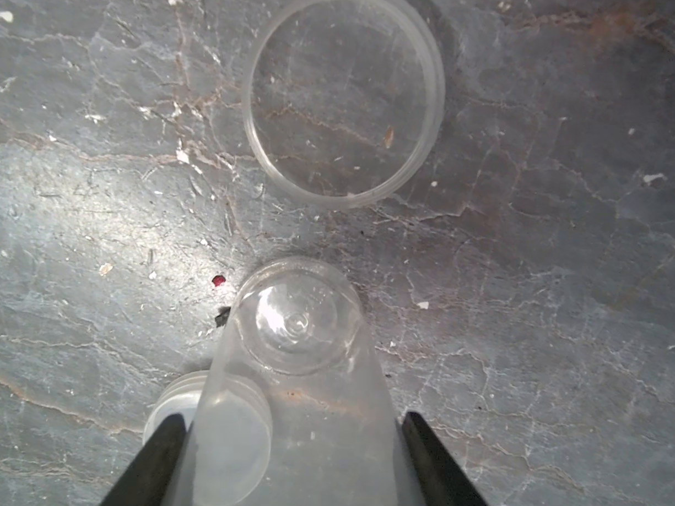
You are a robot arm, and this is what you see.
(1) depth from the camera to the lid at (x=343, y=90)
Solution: 5.1 in
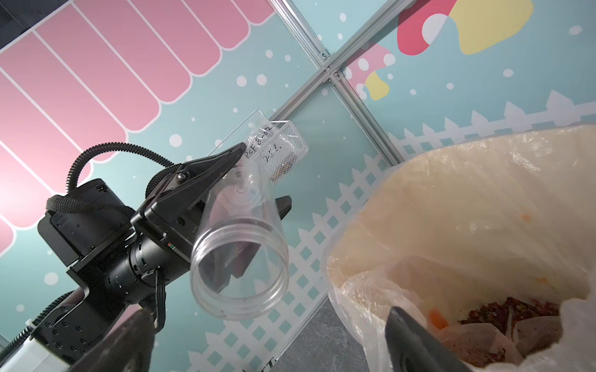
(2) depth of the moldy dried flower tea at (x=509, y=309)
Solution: 14.1 in
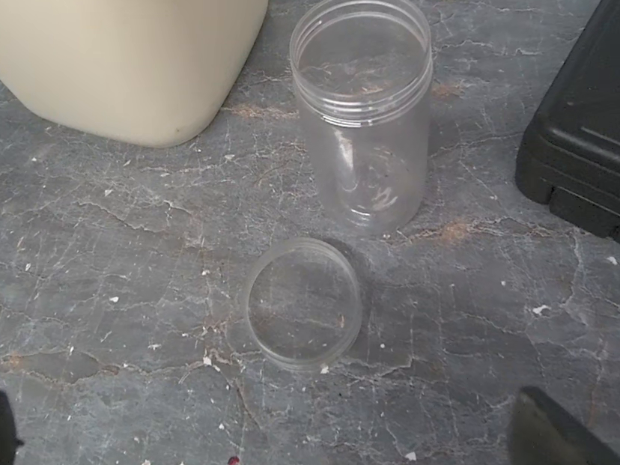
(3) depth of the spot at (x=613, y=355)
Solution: 10.5 in
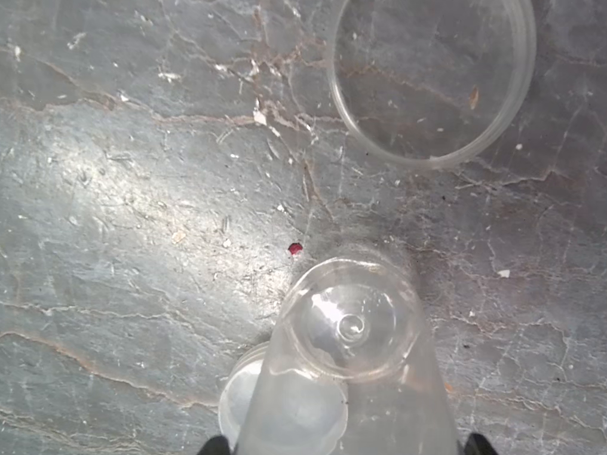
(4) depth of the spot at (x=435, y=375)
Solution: 6.5 in
